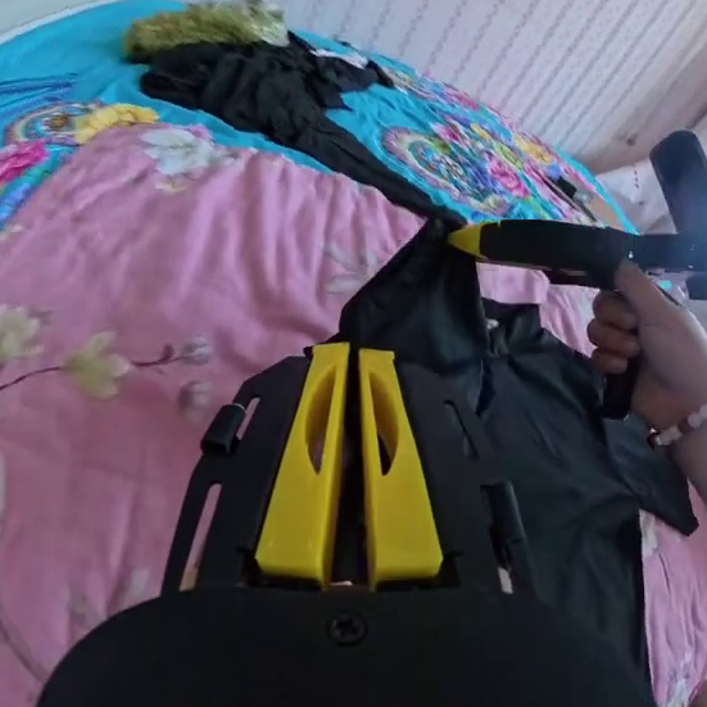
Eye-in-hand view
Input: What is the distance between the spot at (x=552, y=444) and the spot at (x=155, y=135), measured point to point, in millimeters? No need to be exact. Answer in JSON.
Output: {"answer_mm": 680}
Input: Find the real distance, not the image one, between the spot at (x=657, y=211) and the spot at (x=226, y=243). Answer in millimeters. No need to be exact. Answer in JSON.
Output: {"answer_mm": 2477}
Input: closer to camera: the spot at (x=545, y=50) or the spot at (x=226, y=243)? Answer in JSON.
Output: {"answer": "spot at (x=226, y=243)"}
